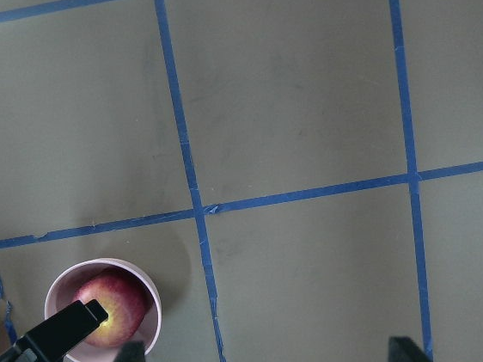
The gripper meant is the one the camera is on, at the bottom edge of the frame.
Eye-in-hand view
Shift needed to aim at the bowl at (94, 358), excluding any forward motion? 16.1cm left, then 12.8cm down
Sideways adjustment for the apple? 13.1cm left
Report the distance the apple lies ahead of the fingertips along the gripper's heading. ~23.1cm
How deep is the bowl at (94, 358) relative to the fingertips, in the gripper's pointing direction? ~24.2cm
